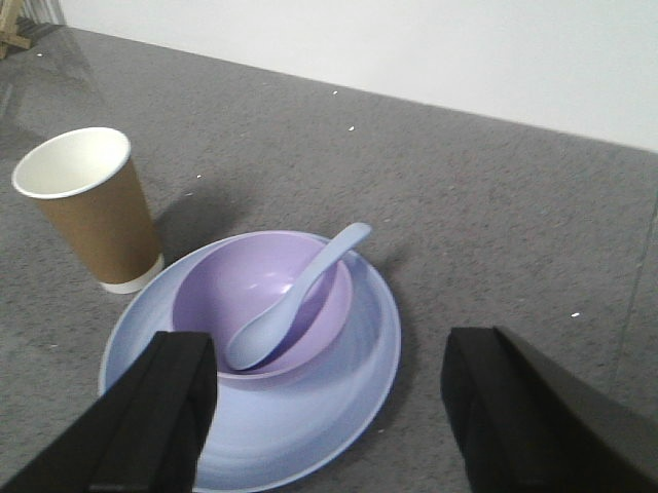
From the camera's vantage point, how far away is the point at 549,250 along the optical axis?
465 mm

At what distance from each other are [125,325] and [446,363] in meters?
0.359

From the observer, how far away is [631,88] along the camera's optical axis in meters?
0.518

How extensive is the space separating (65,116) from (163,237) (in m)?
0.327

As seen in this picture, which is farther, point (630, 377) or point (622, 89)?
point (622, 89)

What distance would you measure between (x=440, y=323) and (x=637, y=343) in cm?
14.6

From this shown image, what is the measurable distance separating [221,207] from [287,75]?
0.952 feet

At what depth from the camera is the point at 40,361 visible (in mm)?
424

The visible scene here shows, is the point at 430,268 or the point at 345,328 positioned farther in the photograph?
the point at 430,268

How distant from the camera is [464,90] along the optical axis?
618 mm

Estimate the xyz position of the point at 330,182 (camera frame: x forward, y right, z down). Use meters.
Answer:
(0.561, 0.002, -0.053)

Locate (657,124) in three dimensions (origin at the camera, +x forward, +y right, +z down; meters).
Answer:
(0.528, 0.338, -0.109)

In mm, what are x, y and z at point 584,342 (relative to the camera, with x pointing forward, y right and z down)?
(395, 197, 87)

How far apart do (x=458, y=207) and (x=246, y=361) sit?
260mm

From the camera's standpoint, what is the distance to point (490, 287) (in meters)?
0.440

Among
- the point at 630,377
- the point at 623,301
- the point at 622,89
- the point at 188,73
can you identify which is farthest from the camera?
the point at 188,73

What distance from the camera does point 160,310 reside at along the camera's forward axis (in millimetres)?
433

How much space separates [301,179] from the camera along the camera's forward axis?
0.570m

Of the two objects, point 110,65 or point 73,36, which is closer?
point 110,65

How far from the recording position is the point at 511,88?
58.6 centimetres

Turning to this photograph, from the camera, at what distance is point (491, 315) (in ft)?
1.374

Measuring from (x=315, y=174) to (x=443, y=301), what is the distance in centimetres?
22.0

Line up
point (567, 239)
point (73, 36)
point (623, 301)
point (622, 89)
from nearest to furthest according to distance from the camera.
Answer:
point (623, 301), point (567, 239), point (622, 89), point (73, 36)
